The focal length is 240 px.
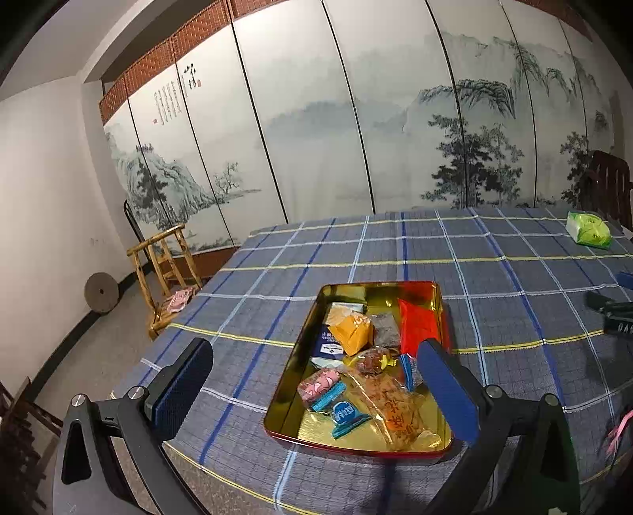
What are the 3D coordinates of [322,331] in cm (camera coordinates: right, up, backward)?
(1.0, -8.6, -32.9)

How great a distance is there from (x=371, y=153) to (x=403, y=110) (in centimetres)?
27.2

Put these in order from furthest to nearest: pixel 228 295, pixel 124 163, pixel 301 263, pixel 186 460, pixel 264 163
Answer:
pixel 124 163, pixel 264 163, pixel 301 263, pixel 228 295, pixel 186 460

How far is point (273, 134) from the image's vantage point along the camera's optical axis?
3.643 feet

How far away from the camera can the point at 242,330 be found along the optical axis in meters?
0.396

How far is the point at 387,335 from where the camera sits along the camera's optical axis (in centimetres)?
28.4

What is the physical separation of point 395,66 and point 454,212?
2.523ft

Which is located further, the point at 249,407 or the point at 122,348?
the point at 122,348

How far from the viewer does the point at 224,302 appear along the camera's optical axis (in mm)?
483

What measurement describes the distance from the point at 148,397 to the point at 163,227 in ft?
6.709

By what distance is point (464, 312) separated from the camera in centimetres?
31.0

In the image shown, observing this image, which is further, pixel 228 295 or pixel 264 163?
pixel 264 163

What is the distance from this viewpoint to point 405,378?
0.222 metres

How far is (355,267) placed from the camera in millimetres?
484

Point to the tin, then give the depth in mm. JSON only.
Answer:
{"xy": [294, 370], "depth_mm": 268}

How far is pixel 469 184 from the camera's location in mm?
968

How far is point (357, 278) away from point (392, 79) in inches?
38.67

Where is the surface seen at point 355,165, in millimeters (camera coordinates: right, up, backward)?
(199, 506, -1104)
